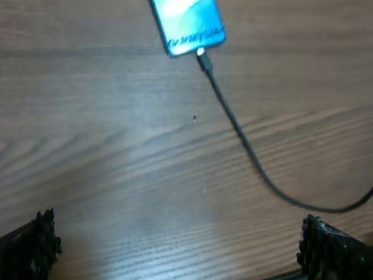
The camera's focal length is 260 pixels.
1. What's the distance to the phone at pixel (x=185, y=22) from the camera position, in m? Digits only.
0.302
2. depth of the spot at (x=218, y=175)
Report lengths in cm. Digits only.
31.7
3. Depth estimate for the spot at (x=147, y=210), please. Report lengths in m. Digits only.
0.292
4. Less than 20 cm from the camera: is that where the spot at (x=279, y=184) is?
No.
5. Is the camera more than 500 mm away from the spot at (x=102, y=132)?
No.
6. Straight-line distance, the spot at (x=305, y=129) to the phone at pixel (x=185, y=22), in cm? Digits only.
20.8
